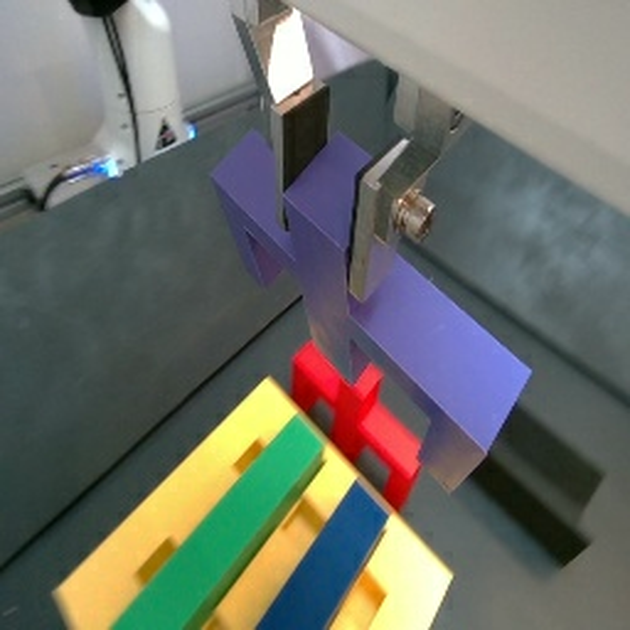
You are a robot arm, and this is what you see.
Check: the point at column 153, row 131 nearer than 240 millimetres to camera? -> No.
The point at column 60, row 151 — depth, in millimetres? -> 849
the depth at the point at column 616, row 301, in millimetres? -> 524
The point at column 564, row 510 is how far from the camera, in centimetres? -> 41.7
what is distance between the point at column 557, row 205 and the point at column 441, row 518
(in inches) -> 15.7
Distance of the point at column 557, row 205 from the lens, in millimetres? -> 568
